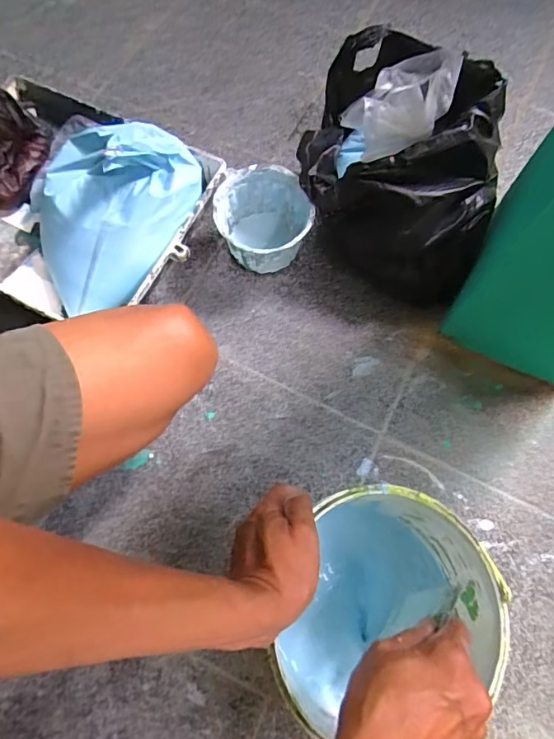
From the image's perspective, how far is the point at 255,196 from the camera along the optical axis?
2.158 ft

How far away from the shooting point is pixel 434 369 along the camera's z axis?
2.064ft

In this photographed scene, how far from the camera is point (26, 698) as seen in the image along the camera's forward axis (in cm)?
48.2

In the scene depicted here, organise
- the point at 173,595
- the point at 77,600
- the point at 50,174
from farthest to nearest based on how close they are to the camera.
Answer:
the point at 50,174, the point at 173,595, the point at 77,600

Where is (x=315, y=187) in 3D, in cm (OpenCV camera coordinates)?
(4.7, -22.1, 59.3)

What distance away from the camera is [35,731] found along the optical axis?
47.4 cm

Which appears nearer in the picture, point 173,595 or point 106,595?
point 106,595

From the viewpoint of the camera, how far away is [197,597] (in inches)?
10.90

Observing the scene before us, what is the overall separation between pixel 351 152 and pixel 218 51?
365 millimetres

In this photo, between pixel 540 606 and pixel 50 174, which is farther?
pixel 50 174

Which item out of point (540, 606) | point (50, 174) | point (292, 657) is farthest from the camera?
point (50, 174)

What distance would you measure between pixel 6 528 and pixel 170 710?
15.27 inches

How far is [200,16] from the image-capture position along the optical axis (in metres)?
0.868

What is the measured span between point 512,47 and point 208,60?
1.757ft

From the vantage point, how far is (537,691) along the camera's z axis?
0.508 meters

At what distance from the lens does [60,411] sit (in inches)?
14.56

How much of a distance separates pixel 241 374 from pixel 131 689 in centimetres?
35.5

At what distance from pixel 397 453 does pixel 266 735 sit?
32.3cm

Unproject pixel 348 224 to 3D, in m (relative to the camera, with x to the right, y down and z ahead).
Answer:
(0.086, -0.174, 0.586)

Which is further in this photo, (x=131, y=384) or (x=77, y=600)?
(x=131, y=384)

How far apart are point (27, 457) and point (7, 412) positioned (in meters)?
0.039

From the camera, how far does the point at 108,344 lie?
1.325 ft

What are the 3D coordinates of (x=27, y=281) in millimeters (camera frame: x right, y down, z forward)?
(-320, -113, 626)
